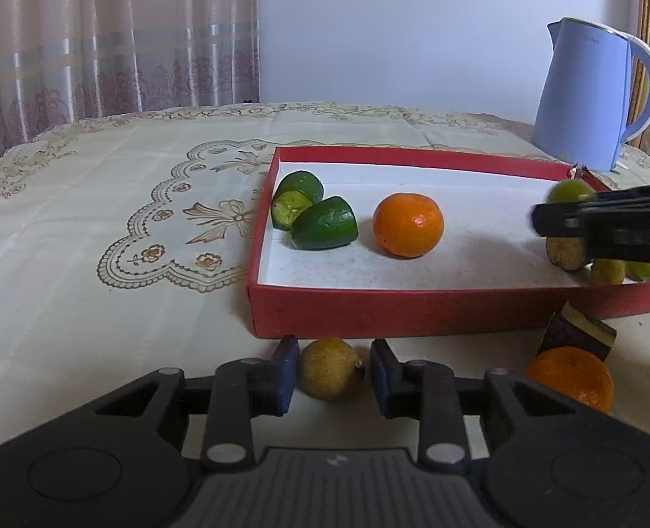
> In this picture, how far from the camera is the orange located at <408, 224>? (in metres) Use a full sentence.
The orange located at <408, 224> lies at roughly 0.219m from the camera.
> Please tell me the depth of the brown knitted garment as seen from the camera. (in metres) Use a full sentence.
This image doesn't seem to have a brown knitted garment in it.
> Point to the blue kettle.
<593, 94>
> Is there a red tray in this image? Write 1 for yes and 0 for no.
1
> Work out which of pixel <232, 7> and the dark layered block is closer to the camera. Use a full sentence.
Of pixel <232, 7> and the dark layered block, the camera is closer to the dark layered block.
